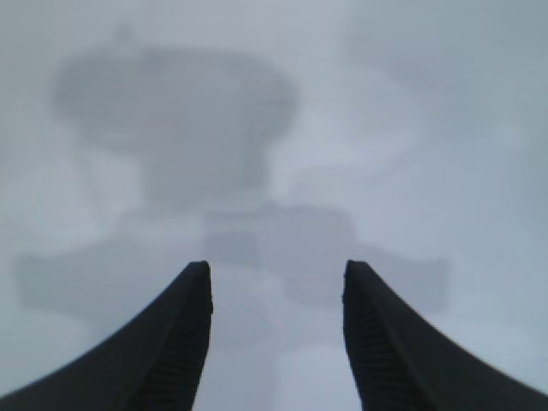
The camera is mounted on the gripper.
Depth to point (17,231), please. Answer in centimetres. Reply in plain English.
In this image, the depth of point (17,231) is roughly 16.6 centimeters.
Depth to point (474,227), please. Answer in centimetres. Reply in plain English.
In this image, the depth of point (474,227) is roughly 16.4 centimeters.
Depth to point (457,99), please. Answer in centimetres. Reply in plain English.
In this image, the depth of point (457,99) is roughly 15.8 centimeters.
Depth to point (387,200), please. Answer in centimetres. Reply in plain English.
In this image, the depth of point (387,200) is roughly 16.3 centimeters.
